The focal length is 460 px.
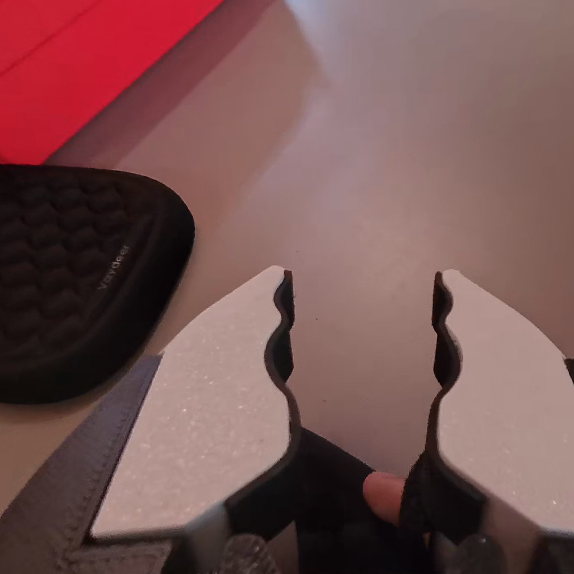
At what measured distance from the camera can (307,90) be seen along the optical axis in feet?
0.957

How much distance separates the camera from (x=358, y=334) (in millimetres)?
189

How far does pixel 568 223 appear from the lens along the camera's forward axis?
0.610ft

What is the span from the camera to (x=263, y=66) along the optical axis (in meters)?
0.318

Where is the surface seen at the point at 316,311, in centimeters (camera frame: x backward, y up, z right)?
(-20.1, -1.1, 1.6)

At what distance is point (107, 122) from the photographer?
0.330 m

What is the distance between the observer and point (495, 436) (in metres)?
0.070

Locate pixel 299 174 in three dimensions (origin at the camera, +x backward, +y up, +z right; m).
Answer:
(-0.252, 0.061, 0.010)

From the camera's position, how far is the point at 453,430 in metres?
0.072

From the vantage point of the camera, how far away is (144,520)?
0.066 metres

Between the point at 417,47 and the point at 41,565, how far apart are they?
31.3cm

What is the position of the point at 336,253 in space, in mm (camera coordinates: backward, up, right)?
(-215, 16, 26)

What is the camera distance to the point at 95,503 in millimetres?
70
